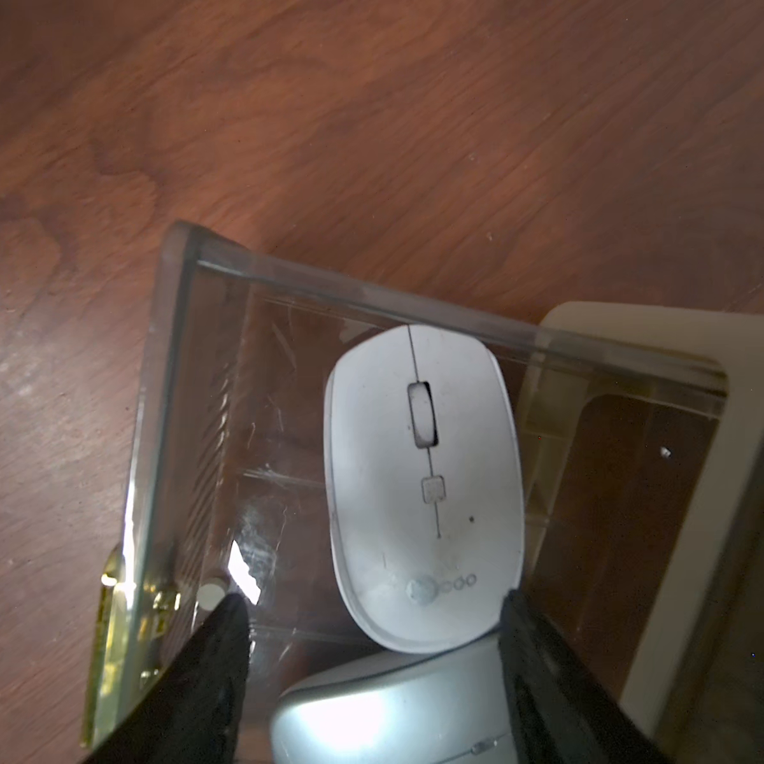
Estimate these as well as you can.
Is the white mouse positioned less than 2 inches from the arm's fingertips? Answer yes or no. Yes
